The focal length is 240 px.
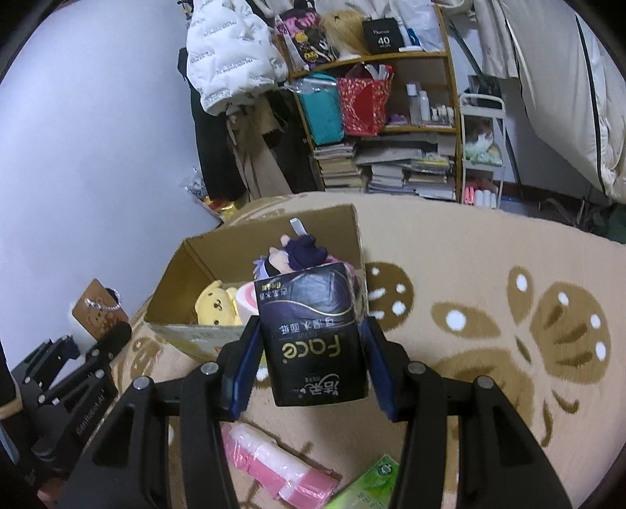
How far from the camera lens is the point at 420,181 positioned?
1.00m

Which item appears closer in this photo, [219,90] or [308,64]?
[219,90]

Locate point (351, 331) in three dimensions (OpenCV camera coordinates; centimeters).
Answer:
(1.6, 3.1, 10.1)

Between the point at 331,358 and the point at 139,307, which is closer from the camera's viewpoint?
the point at 331,358

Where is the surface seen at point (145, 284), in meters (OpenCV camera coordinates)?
(-0.880, 0.127, 1.034)

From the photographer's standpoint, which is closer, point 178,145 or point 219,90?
point 219,90

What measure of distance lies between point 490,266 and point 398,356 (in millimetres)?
299

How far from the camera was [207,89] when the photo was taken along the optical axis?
24.93 inches

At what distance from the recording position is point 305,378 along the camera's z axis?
9.8 cm

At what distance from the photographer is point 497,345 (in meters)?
0.20

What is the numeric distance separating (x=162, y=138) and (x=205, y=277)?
3.458ft

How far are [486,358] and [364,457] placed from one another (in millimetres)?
165

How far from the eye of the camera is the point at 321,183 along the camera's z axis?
119.1 cm

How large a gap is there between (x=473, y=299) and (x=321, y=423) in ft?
0.76

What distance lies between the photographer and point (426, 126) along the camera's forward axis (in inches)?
31.64

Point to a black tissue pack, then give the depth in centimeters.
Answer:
[313, 333], 10.2 centimeters

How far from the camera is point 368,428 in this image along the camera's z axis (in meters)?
0.19

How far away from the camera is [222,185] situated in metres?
1.07
